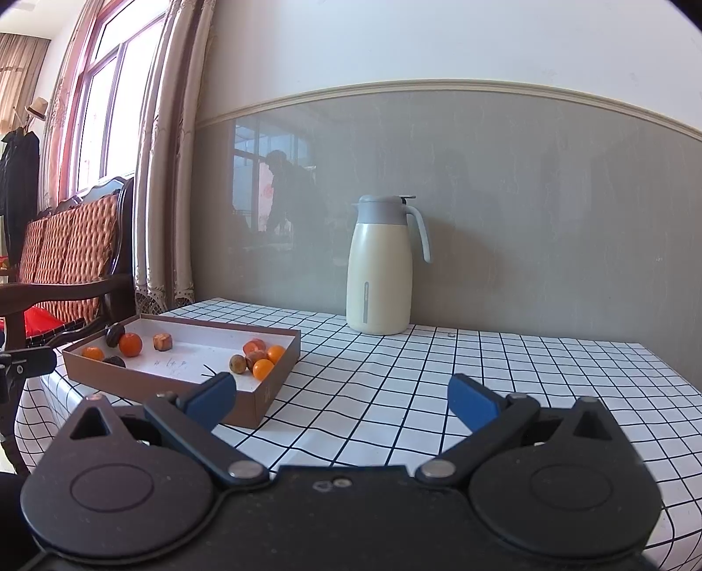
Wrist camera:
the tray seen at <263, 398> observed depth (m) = 0.357
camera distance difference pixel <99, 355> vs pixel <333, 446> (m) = 0.094
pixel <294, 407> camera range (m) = 0.383
